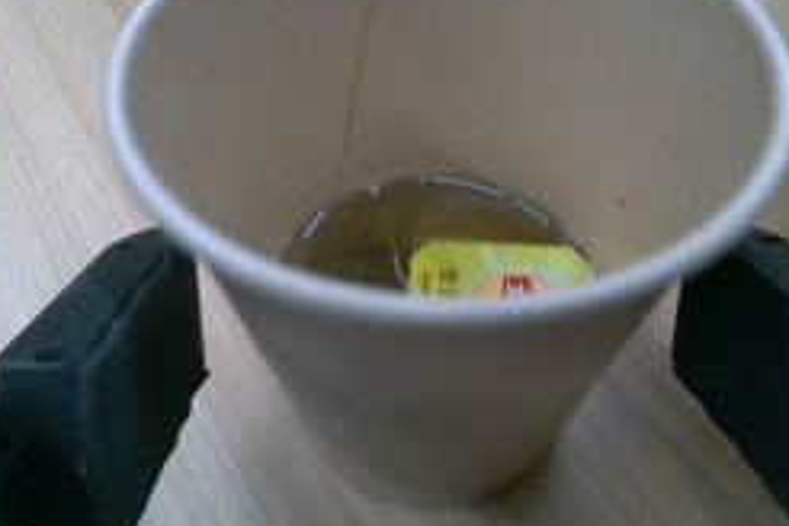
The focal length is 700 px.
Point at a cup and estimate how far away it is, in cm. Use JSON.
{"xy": [453, 27], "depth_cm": 10.2}
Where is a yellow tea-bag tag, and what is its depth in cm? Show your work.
Position in the image: (460, 267)
Edge pixels: (412, 269), (588, 269)
Size in pixels = 588 - 412 = 176 px
Physical size: about 2.8 cm
Depth = focal length * physical size / size in pixels = 700 * 2.8 / 176 = 11.1 cm
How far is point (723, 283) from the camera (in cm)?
8.6
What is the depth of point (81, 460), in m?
0.065
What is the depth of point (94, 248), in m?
0.164
